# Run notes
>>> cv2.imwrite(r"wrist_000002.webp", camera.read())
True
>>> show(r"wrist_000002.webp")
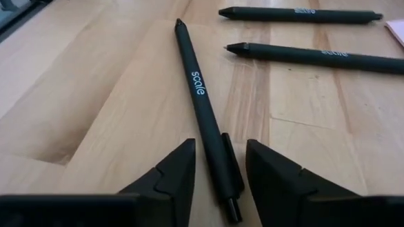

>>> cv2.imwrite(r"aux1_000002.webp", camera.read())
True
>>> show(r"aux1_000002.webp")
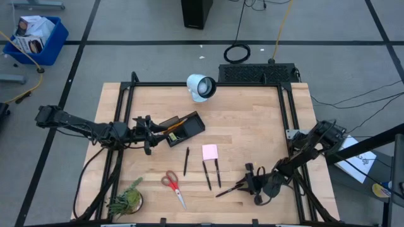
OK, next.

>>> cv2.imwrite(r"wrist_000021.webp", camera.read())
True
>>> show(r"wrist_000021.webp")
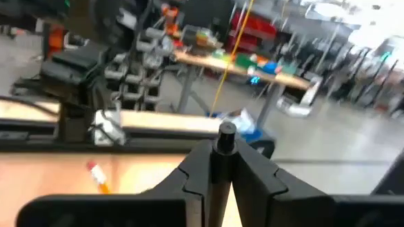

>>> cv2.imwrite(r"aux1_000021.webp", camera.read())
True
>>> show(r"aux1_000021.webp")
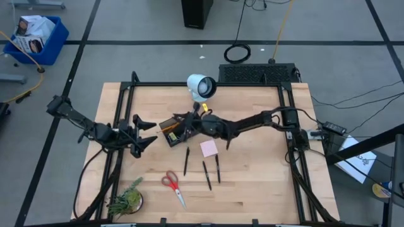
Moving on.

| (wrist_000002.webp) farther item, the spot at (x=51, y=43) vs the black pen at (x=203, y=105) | spot at (x=51, y=43) |
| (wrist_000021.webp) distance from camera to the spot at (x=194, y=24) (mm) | 4282 |
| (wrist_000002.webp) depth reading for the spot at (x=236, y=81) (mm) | 151 |
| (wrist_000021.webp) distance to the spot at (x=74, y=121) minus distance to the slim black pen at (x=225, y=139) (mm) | 262 |
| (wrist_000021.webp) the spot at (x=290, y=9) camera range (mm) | 4833 |
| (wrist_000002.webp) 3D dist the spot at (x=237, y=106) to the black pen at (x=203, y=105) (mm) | 24 |
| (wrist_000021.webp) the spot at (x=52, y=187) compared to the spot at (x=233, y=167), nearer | spot at (x=233, y=167) |
